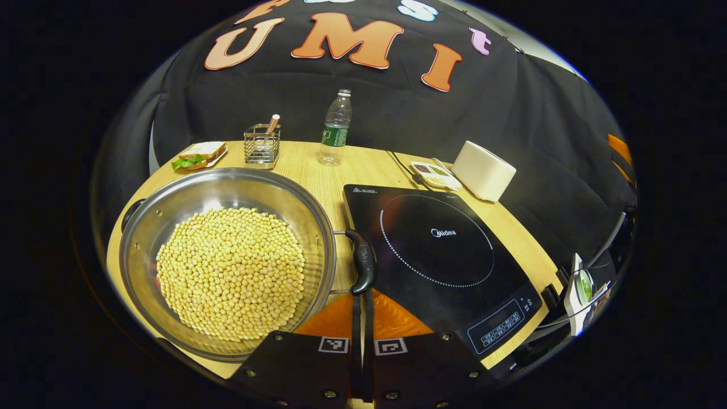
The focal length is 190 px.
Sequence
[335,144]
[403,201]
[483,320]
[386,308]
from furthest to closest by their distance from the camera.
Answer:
[335,144], [403,201], [483,320], [386,308]

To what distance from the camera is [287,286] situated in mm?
167

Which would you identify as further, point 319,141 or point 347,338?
point 319,141

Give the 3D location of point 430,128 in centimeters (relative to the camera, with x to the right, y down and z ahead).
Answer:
(28.9, -38.9, 67.8)

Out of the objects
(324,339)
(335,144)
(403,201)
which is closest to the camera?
(324,339)

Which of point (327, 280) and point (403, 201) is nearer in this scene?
point (327, 280)

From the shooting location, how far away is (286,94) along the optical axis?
1.612 ft

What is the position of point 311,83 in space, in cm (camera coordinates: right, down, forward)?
(-18.4, -50.2, 48.3)

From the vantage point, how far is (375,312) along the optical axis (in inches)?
3.95

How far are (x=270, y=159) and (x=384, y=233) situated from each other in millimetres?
325

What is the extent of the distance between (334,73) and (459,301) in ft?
2.483

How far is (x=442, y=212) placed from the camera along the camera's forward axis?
0.949ft

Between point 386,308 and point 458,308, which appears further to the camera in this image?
point 458,308

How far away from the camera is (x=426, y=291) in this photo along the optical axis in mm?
160

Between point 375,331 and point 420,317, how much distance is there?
0.083 meters

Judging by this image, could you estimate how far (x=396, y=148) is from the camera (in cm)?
74.0

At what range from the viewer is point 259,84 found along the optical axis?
1.404 ft

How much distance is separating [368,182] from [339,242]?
8.79 inches

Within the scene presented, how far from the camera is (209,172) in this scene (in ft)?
0.659

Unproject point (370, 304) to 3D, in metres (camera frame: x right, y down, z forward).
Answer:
(0.005, 0.077, 0.110)

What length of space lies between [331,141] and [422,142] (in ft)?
1.590

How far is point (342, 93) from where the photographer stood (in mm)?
351

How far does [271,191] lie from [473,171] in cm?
55.4
